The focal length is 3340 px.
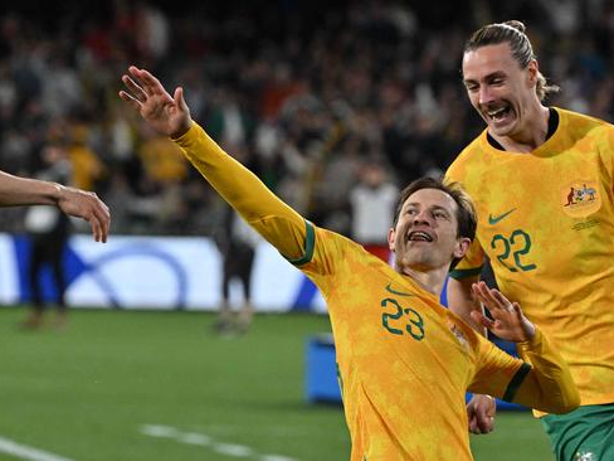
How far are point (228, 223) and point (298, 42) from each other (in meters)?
19.8

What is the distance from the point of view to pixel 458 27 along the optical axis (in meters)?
63.3

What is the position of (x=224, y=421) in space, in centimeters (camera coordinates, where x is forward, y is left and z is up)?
(2422, 60, -138)

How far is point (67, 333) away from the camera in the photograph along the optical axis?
38.7 meters

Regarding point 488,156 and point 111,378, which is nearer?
point 488,156

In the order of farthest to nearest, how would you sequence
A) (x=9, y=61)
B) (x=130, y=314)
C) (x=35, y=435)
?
1. (x=9, y=61)
2. (x=130, y=314)
3. (x=35, y=435)

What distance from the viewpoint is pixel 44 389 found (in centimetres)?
2769

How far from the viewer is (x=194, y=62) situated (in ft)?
185

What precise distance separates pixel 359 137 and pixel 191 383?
20860 mm

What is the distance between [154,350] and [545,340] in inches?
939

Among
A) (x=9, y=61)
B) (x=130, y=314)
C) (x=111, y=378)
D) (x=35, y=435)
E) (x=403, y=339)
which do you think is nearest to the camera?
(x=403, y=339)

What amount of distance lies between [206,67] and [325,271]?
45.0 metres

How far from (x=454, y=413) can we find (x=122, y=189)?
37.0m

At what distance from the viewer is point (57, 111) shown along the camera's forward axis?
50600mm

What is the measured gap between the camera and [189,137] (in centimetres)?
1080

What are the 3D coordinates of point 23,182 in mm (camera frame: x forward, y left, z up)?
(10611, 902, 154)

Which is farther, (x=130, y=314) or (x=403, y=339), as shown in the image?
(x=130, y=314)

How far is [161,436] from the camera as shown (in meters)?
22.6

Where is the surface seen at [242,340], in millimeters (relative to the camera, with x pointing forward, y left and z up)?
(37808, 734, -1247)

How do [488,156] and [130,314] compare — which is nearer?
[488,156]

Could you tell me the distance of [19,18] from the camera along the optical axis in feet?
187

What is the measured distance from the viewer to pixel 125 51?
182ft

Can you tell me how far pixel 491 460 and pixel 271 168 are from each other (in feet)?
87.4
